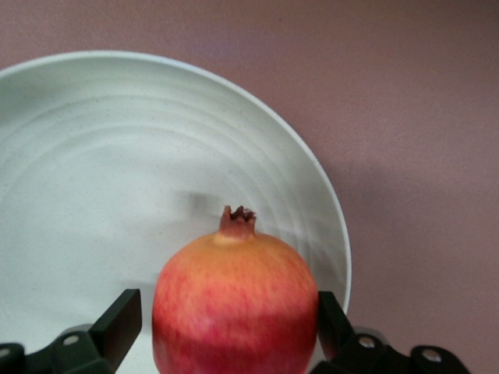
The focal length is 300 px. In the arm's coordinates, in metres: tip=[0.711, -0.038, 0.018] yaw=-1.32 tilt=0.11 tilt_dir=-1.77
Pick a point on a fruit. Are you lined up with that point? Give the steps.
Fruit: at (235, 305)
Spot straight below the gripper: (230, 285)
Error right in the picture ~ 0.000 m
Error up in the picture ~ 0.024 m, ignoring height (the point only appears below the landing spot because of the viewpoint)
Picture right, in the arm's axes = (cos(yaw), sin(yaw)) = (cos(-1.32), sin(-1.32)) = (0.248, -0.969)
Picture up, in the arm's axes = (-sin(yaw), cos(yaw)) = (0.969, 0.248)
Move = error right * picture right + error up * picture up = 0.000 * (0.248, -0.969) + 0.024 * (0.969, 0.248) = (0.023, 0.006) m
New position = tip + move = (0.711, -0.038) + (0.023, 0.006) = (0.734, -0.032) m
Length of the move = sqrt(0.023**2 + 0.006**2) = 0.024 m
Lined up (within 0.02 m)? 0.024 >= 0.02, so no
